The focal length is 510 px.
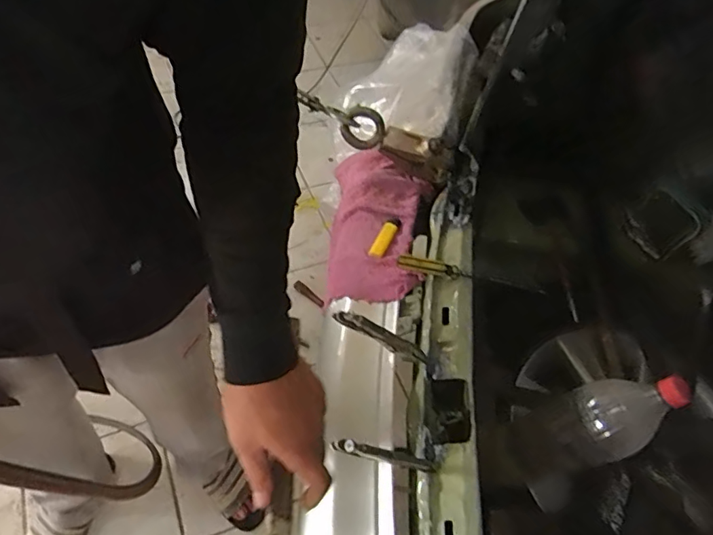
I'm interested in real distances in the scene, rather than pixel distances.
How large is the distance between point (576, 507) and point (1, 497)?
1.22m

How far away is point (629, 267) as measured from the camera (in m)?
1.11

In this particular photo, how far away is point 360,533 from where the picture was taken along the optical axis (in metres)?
0.57

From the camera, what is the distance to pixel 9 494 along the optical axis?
1.15 metres

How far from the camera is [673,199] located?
1017 millimetres

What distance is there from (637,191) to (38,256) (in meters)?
1.05

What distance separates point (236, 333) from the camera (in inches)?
16.43

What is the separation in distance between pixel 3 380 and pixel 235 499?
2.490 feet

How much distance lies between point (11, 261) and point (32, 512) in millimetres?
1021

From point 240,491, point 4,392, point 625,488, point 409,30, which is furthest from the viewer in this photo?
point 240,491

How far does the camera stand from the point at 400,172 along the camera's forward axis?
0.89 metres

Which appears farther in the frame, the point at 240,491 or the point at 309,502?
the point at 240,491

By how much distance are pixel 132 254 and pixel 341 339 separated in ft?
1.06

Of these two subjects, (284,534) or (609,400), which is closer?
(284,534)

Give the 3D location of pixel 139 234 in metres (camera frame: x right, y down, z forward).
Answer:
(-0.209, -0.032, 0.490)

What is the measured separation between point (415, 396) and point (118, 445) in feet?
3.04

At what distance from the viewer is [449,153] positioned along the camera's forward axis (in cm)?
83.3

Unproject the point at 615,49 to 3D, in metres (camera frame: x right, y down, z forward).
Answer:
(0.498, -0.419, 0.977)

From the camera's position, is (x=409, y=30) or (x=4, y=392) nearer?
(x=4, y=392)

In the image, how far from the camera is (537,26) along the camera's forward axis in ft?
3.45

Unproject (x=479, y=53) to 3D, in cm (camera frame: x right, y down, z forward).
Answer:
(23.2, -40.6, 96.2)

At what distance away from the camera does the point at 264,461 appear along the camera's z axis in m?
0.43

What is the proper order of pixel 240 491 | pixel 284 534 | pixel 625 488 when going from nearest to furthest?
pixel 284 534, pixel 625 488, pixel 240 491
